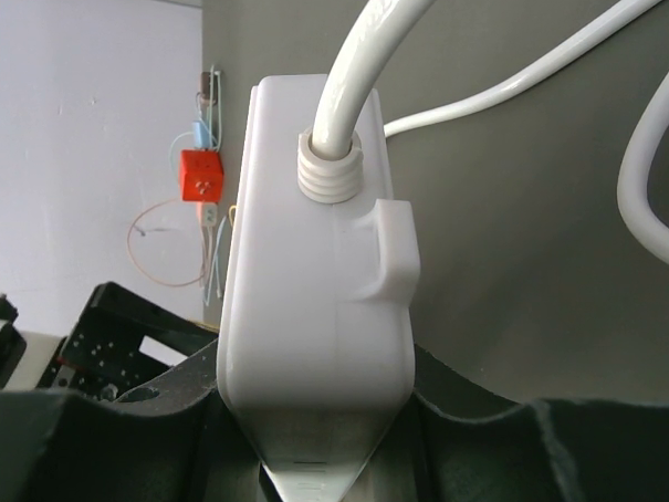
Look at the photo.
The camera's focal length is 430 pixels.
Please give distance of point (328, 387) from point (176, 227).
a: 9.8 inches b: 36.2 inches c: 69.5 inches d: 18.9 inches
b
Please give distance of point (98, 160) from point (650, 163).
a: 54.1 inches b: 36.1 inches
b
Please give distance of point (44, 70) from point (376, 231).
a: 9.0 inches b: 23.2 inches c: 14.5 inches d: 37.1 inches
d
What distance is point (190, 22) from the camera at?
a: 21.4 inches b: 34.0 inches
b
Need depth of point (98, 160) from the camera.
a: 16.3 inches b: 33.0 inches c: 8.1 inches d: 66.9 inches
b
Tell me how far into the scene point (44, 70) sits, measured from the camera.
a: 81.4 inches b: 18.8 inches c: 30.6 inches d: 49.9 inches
c
